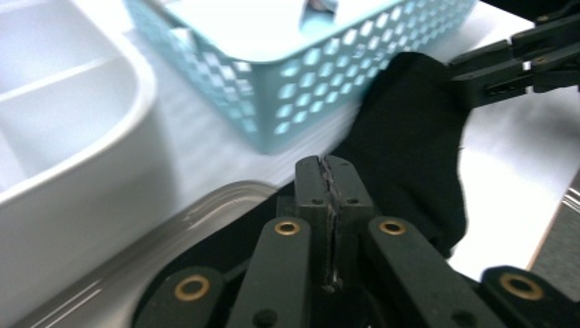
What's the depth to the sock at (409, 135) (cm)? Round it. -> It's about 20 cm away.
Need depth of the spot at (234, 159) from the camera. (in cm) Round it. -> Estimated at 19 cm.
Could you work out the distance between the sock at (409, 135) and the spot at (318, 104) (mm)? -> I'd say 66 mm.
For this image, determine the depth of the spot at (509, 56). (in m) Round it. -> Approximately 0.20 m.
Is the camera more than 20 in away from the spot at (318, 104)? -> Nope
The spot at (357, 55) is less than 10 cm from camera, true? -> Nope
